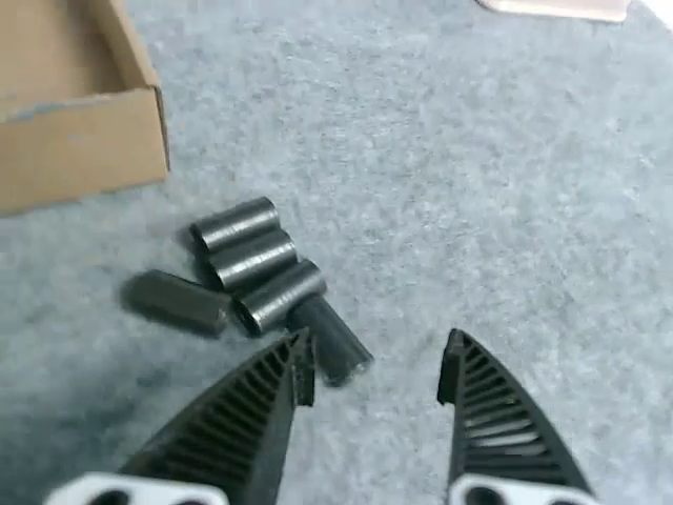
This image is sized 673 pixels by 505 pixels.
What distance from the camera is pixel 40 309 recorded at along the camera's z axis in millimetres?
177

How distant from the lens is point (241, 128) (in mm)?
252

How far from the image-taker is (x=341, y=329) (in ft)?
0.600

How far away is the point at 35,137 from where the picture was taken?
0.170 meters

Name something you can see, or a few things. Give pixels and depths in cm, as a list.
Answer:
- box (74, 138): 17.8 cm

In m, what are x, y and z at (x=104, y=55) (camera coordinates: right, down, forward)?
(-0.132, -0.107, 0.258)

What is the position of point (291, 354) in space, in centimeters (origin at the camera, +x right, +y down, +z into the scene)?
(-1.4, 2.5, 11.5)

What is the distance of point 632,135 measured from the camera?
33.1 centimetres

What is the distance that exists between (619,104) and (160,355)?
35.2cm

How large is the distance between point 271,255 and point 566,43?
1.077 ft

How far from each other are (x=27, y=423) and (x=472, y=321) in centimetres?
17.4

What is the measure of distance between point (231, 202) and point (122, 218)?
4.7 centimetres

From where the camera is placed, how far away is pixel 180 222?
211mm

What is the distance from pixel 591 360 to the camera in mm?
219

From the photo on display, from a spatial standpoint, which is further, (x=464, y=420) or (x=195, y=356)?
(x=195, y=356)

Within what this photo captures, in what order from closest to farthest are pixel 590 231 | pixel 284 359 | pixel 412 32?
pixel 284 359 < pixel 590 231 < pixel 412 32

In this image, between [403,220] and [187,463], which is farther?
[403,220]

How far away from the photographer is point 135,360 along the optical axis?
174mm
